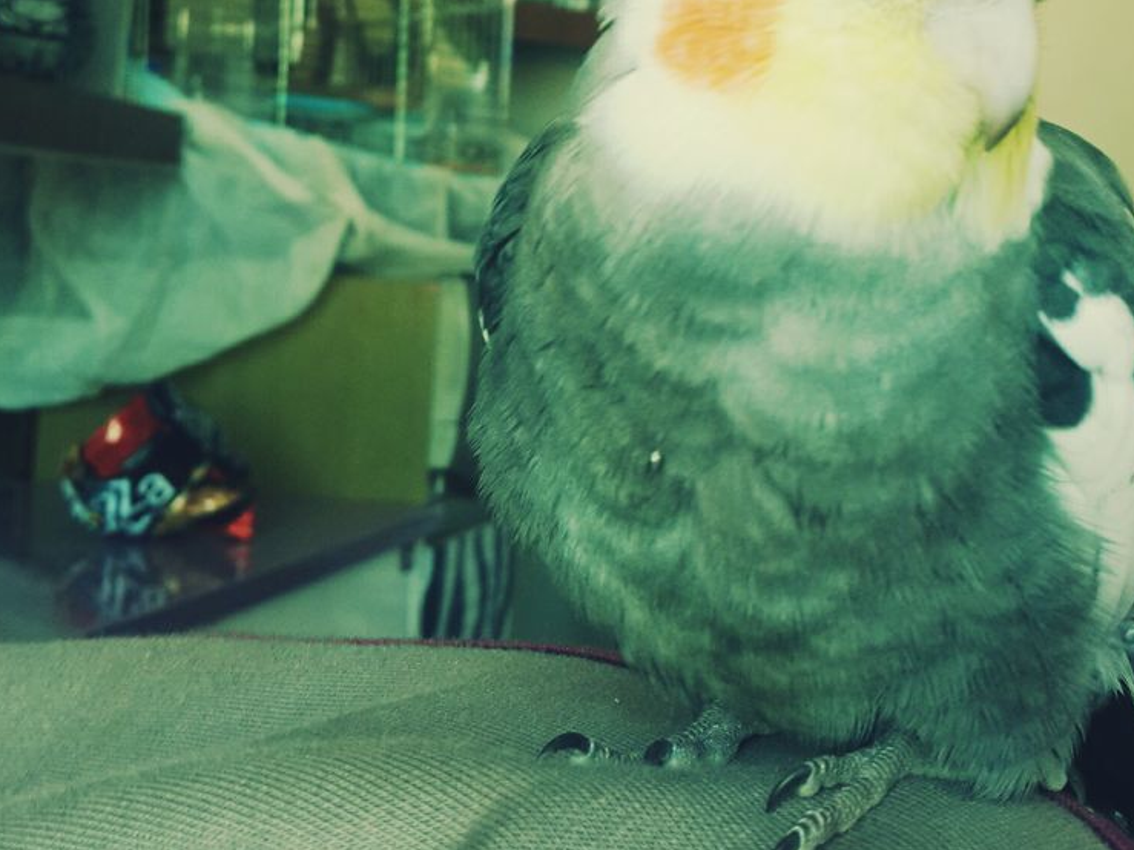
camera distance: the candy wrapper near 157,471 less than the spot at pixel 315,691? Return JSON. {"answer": false}
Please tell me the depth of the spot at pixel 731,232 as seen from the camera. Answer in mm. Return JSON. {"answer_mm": 1001}
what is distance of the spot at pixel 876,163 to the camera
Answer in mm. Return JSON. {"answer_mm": 998}
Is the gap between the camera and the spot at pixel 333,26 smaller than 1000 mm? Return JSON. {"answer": false}
